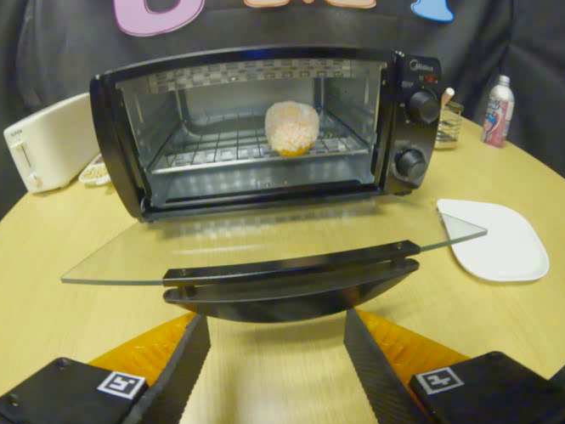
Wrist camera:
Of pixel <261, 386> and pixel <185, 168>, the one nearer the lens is pixel <261, 386>.
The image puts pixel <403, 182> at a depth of 29.2 cm.
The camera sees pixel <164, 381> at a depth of 7.4 cm.
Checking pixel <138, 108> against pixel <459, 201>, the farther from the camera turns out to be pixel <459, 201>.
